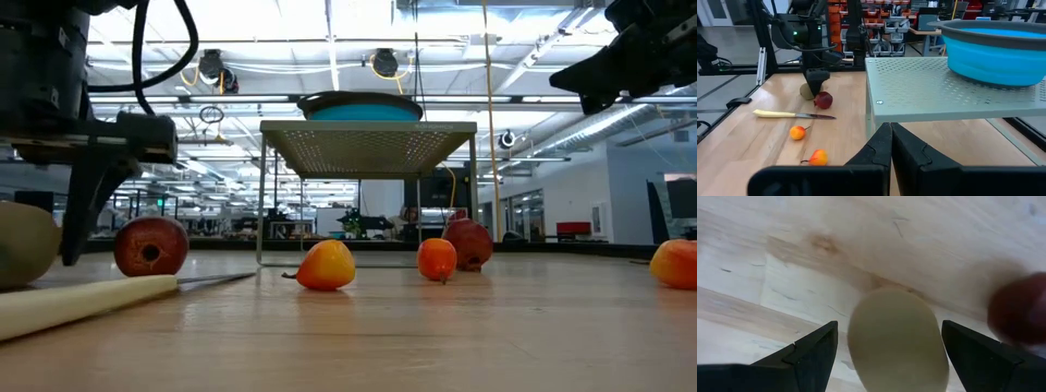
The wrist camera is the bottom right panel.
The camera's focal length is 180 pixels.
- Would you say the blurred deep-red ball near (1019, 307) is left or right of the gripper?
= right
